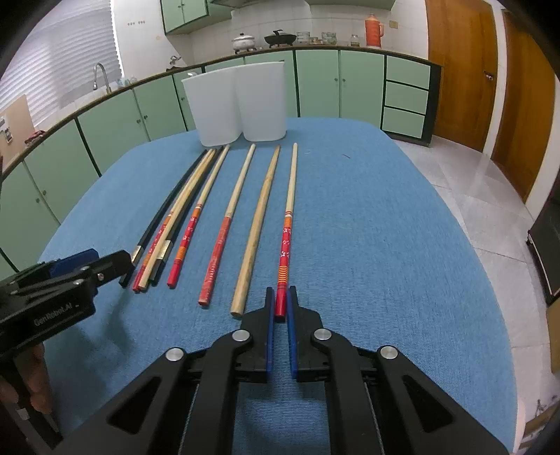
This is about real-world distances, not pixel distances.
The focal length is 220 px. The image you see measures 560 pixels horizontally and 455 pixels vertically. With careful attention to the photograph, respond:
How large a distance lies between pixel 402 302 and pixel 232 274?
0.113 meters

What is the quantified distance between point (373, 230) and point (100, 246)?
0.277 m

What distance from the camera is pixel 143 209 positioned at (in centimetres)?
21.6

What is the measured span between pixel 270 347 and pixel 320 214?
12.8 cm

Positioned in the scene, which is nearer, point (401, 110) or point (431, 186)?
point (431, 186)

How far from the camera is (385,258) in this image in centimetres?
13.9

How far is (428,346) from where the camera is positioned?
9.1cm

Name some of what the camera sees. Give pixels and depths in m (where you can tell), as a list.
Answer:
- orange thermos (372, 29)
- white two-compartment holder (242, 104): 0.266 m

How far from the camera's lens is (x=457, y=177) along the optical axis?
1.134m

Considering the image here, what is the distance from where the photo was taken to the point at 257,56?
138.5 cm

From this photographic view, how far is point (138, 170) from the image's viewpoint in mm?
308

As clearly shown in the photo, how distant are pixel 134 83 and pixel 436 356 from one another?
1891 mm

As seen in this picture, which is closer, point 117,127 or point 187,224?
point 187,224

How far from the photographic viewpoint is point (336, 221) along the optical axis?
169 mm

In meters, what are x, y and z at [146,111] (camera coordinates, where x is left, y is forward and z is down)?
(1.018, 1.193, -0.963)

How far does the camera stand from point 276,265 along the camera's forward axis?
14.5 cm

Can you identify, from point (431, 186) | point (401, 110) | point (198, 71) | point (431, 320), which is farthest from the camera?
point (198, 71)

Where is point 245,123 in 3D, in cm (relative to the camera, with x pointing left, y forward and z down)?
(5.2, 28.9, -17.3)
